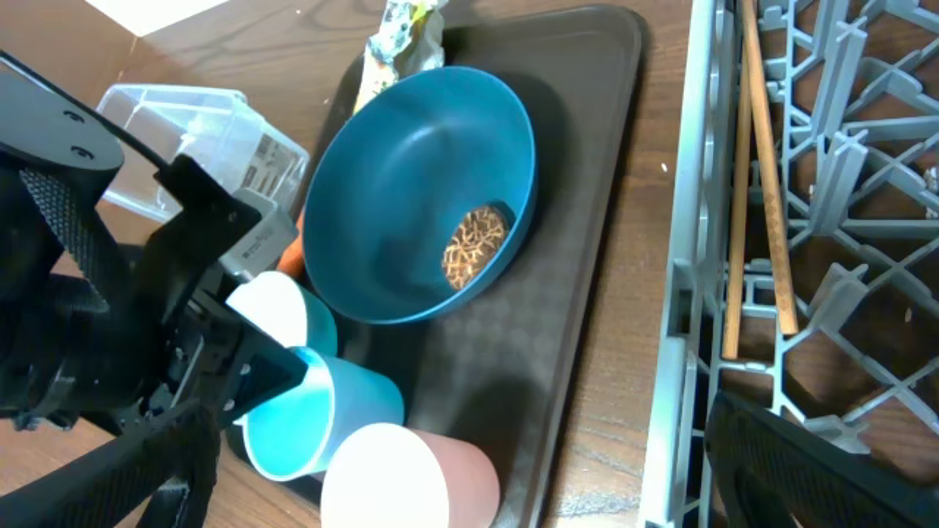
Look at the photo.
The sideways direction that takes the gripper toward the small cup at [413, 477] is left.
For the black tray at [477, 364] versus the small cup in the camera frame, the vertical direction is up.
